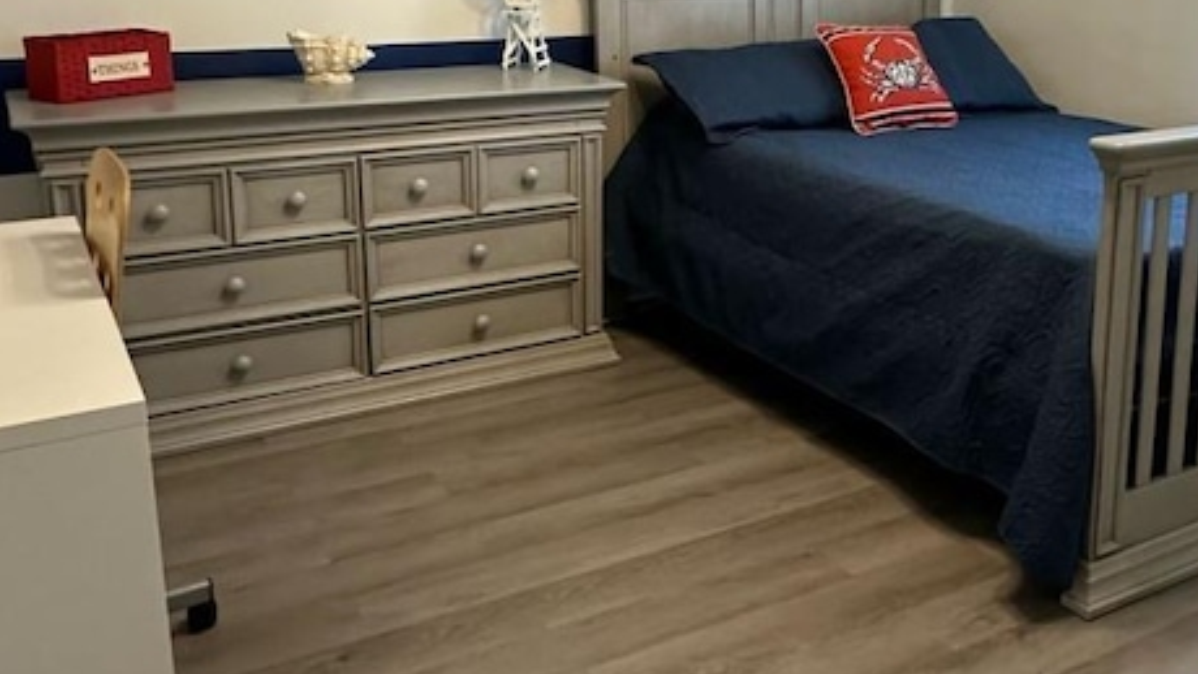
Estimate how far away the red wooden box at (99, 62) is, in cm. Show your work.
Edges: (24, 72), (173, 62)
Actual size ≈ 36.0 cm
Size in the image = √((173 - 24)² + (72 - 62)²) = 149 px
Focal length ≈ 1190 px
Distance from the camera = focal length × actual size / size in the image = 1190 × 36.0 / 149 = 287.5 cm
